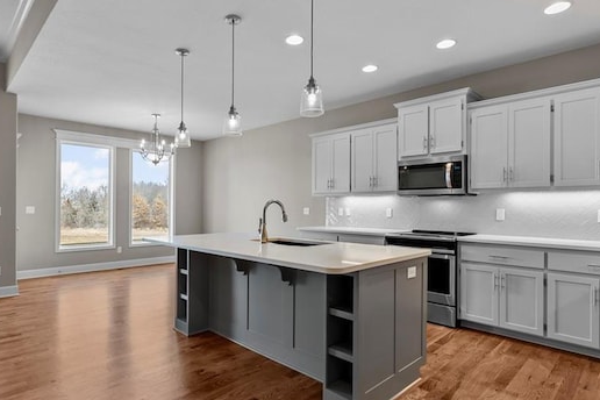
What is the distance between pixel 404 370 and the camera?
8.21 ft

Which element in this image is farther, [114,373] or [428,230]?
[428,230]

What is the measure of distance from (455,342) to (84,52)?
14.7ft

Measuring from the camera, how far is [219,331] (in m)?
3.50

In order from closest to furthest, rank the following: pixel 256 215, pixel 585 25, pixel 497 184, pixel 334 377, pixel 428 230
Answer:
pixel 334 377
pixel 585 25
pixel 497 184
pixel 428 230
pixel 256 215

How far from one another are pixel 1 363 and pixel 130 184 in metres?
4.86

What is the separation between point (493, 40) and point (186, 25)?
8.95 feet

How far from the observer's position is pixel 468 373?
2.80 m

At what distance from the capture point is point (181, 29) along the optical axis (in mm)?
3145

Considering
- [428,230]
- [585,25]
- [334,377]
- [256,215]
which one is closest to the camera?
[334,377]

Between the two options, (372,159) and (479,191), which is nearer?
(479,191)

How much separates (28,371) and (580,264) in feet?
14.5

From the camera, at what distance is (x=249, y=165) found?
7.21 meters

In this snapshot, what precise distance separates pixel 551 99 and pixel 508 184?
0.84 metres

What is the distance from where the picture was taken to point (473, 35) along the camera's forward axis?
3.41m

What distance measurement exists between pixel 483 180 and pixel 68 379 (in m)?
4.09

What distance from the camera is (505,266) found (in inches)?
140

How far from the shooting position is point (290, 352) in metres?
2.83

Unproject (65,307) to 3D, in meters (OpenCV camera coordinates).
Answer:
(-2.83, 1.30, 4.30)

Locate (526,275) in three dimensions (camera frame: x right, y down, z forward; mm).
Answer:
(2030, 679, 3439)

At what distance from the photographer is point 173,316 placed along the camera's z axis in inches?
158

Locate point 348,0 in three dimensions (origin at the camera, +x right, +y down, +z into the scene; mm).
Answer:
(346, -1452, 2775)

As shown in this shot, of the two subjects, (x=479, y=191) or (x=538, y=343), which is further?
(x=479, y=191)
